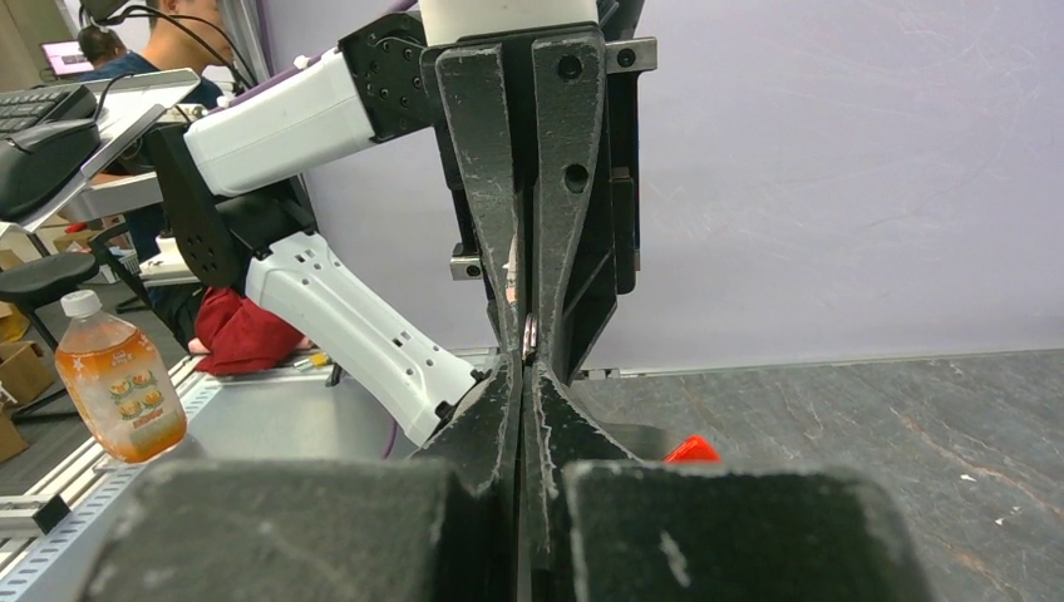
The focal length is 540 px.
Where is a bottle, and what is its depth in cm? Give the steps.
Position in the image: (108, 360)
Opposite edges: (73, 292), (155, 455)
Size in the image = √((155 - 73)² + (455 - 292)²) = 182 px
Physical size ≈ 20.0 cm
Distance from the camera = focal length · physical size / size in the image = 540 · 20.0 / 182 = 59.3 cm
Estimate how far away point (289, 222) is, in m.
0.44
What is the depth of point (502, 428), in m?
0.09
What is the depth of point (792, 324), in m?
0.71
